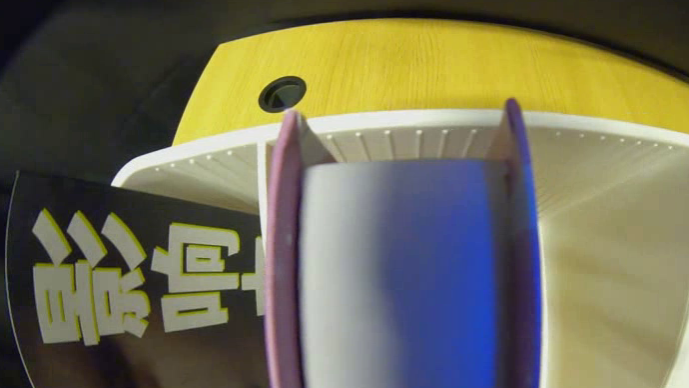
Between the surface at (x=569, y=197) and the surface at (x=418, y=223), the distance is 6.6 inches.
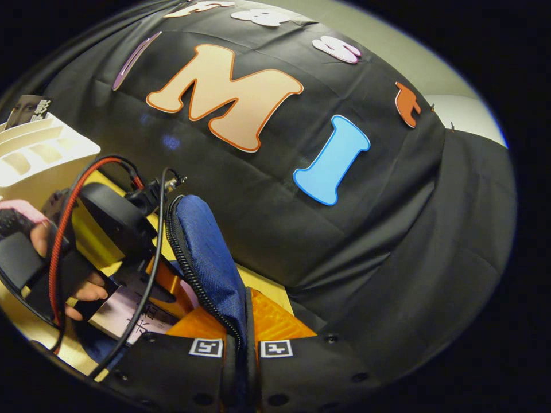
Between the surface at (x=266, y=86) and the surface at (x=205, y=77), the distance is 7.0 inches.
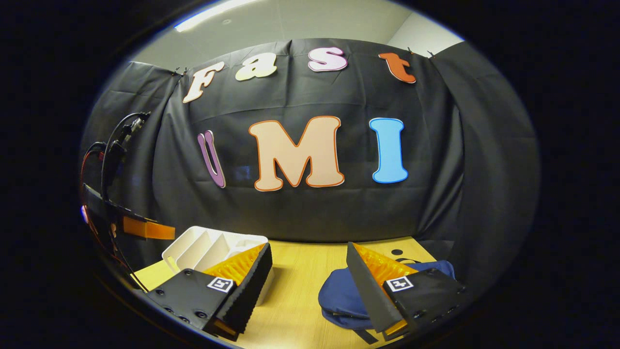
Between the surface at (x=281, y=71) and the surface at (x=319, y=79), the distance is 7.6 inches.
